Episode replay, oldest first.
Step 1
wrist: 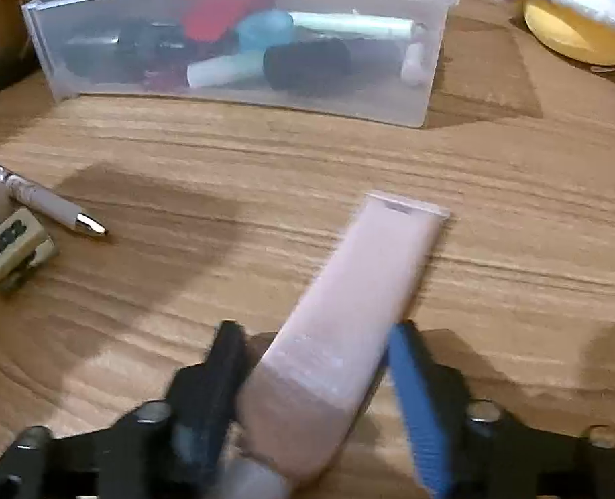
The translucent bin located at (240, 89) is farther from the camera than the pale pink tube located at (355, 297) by 0.080 meters.
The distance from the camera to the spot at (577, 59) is 0.257 meters.
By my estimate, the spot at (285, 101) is 0.214 meters from the camera.
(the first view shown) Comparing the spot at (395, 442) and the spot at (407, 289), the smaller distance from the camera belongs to the spot at (395, 442).
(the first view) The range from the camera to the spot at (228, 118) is 0.215 meters.
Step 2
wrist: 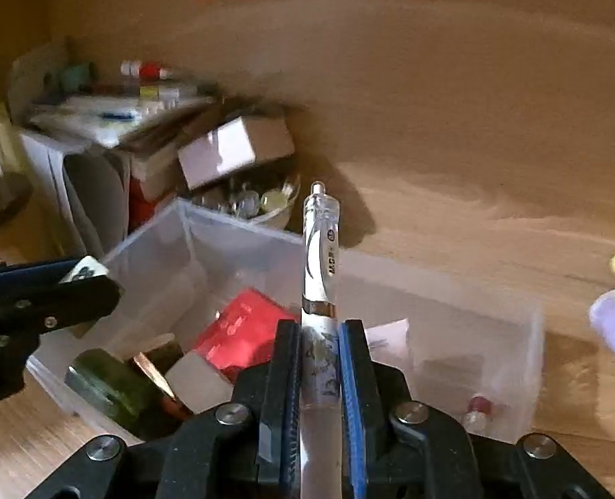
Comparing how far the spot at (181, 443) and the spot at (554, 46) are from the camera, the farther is the spot at (554, 46).
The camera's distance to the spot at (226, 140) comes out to 0.305 meters.
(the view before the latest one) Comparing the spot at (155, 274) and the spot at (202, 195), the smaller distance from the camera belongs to the spot at (155, 274).
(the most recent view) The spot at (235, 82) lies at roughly 0.352 meters from the camera.
